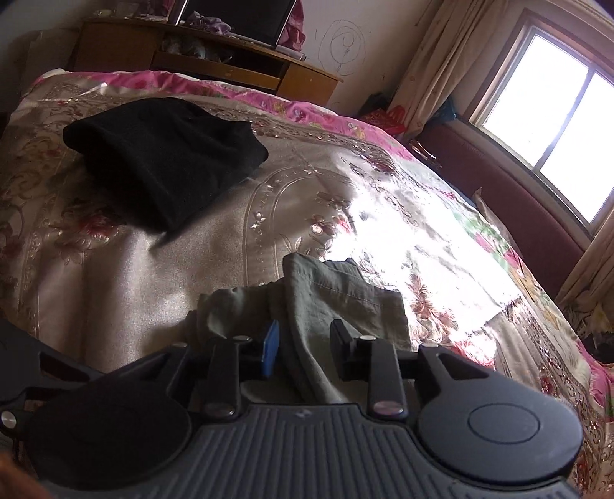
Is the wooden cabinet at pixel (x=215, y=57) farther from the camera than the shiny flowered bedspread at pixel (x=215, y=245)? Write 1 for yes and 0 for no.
1
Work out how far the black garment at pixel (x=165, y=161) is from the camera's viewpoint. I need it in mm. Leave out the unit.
282
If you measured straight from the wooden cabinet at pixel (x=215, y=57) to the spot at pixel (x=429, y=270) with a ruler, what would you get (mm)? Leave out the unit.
1272
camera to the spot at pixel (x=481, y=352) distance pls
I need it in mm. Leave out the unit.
350
